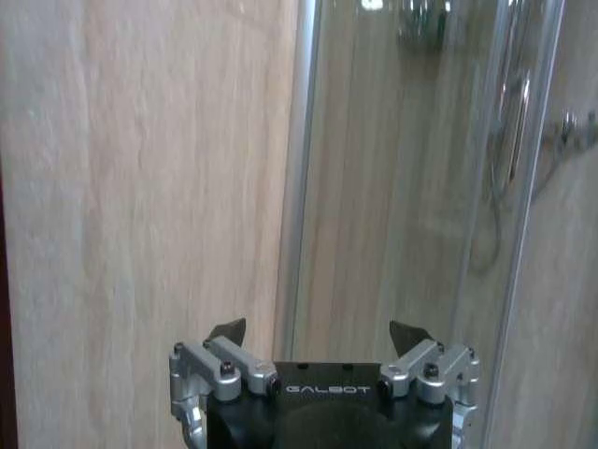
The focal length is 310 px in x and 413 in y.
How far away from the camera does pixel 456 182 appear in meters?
0.543

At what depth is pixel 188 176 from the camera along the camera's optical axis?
0.480m

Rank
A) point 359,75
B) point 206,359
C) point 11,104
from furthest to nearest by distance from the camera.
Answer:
point 359,75 → point 11,104 → point 206,359

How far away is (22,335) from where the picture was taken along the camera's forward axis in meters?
0.335

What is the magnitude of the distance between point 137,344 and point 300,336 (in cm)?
36.6

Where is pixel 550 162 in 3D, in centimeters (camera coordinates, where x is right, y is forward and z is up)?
(90.0, 109.5, 18.0)

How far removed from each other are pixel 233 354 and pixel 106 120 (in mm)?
351

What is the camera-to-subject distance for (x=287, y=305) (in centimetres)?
69.8

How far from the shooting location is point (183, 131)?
46.3 cm

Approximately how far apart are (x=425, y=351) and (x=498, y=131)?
48.5cm

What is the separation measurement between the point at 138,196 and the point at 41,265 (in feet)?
0.402

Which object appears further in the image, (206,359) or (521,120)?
(521,120)

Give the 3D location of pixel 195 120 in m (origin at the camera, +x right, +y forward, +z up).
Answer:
(-0.172, 0.479, 0.129)

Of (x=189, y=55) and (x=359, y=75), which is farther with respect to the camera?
(x=359, y=75)

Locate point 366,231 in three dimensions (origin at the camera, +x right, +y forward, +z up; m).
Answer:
(0.131, 0.630, -0.005)

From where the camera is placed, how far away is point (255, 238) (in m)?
0.625

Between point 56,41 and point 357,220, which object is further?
point 357,220

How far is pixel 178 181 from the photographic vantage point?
0.468 m

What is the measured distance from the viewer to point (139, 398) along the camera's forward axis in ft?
1.509

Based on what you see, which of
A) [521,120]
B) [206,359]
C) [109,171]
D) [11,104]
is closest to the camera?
[206,359]

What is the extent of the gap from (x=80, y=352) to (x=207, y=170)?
10.26 inches

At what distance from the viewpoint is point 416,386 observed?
4.93 inches

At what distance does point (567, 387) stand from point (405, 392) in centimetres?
134.8
